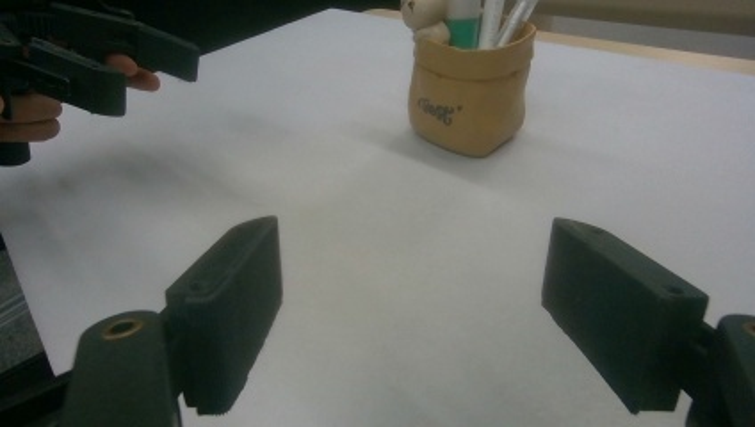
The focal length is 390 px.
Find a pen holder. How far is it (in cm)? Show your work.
Location: (467, 82)
Endpoints: (413, 78), (524, 93)
Span in pixels = √((524 - 413)² + (93 - 78)²) = 112 px
Actual span ≈ 7.6 cm
Distance = focal length · actual span / span in pixels = 390 · 7.6 / 112 = 26.5 cm
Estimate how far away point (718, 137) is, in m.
0.27
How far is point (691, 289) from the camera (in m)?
0.07
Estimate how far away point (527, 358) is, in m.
0.16
